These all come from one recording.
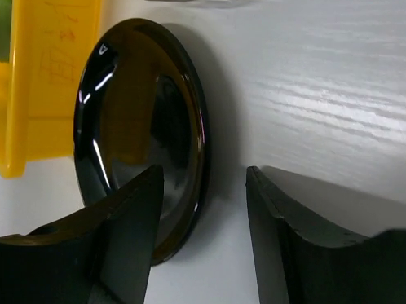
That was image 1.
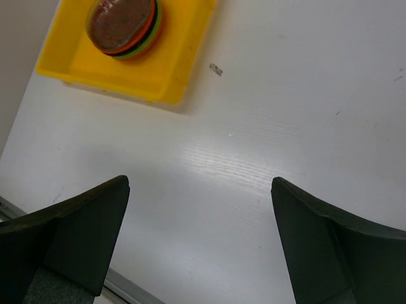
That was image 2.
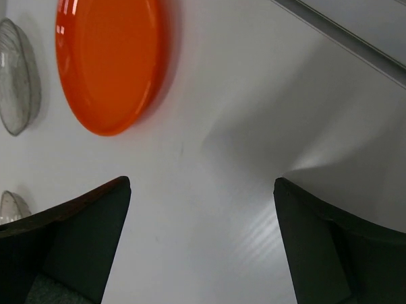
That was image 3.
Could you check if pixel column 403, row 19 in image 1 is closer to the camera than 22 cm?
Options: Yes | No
Yes
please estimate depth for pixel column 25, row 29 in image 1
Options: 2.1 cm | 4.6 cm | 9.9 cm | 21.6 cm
21.6 cm
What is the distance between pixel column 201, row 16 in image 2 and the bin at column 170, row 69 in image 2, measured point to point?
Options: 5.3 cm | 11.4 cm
11.4 cm
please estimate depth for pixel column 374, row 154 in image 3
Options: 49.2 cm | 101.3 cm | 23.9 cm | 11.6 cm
11.6 cm
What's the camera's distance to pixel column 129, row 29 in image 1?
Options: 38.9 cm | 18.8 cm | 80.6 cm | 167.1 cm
18.8 cm
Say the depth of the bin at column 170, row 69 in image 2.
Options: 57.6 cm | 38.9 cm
38.9 cm
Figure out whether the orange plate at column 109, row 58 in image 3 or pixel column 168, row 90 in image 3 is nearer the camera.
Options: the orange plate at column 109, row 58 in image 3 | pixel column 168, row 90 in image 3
pixel column 168, row 90 in image 3
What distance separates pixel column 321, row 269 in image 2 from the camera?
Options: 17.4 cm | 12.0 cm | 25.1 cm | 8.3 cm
8.3 cm
